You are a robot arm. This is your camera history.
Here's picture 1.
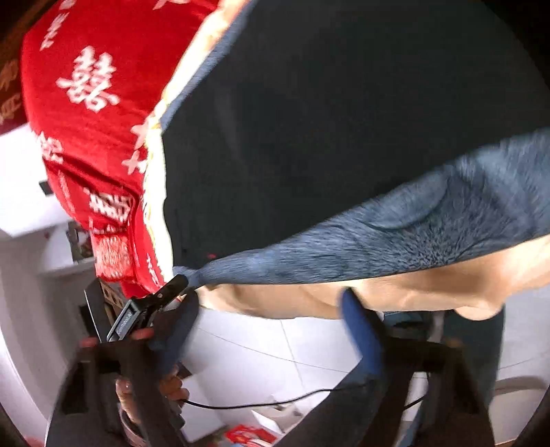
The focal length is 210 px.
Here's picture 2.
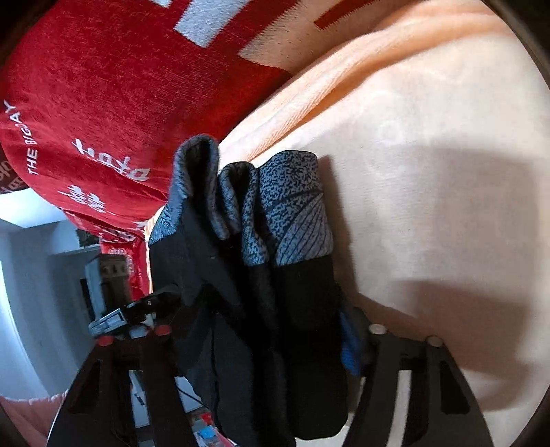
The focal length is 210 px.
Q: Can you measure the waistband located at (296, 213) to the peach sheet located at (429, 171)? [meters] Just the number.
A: 0.065
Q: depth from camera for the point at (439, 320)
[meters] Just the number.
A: 0.068
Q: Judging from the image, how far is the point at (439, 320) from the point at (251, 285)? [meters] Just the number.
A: 0.092
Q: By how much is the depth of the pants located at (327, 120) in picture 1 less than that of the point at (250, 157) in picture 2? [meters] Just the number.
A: 0.055
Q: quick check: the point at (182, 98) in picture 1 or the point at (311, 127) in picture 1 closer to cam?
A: point at (311, 127) in picture 1
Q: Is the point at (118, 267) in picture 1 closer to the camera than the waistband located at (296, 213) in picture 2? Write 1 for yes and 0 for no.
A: 0
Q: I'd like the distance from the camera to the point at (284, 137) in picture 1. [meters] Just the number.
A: 0.134
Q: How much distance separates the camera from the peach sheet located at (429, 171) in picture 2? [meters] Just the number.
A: 0.068
